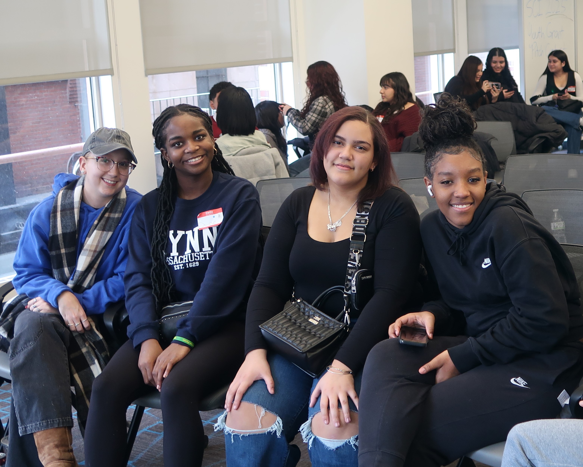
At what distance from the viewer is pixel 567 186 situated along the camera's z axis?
2.82 metres

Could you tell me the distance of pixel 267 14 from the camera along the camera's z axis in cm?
527

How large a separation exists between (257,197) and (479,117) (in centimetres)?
337

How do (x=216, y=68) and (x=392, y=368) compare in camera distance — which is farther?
(x=216, y=68)

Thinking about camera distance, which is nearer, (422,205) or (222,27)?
(422,205)

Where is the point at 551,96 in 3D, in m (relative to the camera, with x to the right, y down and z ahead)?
(3.28, -1.73, 7.62)

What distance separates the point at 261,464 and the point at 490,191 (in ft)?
3.40

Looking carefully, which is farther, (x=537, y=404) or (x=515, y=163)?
(x=515, y=163)

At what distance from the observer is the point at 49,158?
393cm

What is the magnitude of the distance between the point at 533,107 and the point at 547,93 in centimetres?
322

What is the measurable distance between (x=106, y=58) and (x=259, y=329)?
274cm

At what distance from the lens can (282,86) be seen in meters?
5.70

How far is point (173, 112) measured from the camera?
2279 millimetres

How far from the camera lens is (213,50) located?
4785mm

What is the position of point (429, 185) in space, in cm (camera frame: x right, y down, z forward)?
(43, -15, 186)

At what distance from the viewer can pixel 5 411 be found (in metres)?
2.90

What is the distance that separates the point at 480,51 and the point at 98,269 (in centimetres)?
707

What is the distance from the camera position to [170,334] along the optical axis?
2.11 metres

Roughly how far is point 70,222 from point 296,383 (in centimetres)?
112

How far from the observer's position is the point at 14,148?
147 inches

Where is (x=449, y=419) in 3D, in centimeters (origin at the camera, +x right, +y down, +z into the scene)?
(41, 48, 156)

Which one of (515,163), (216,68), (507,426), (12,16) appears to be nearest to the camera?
(507,426)

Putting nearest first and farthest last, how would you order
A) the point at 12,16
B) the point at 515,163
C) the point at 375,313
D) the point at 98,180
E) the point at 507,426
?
the point at 507,426 < the point at 375,313 < the point at 98,180 < the point at 515,163 < the point at 12,16
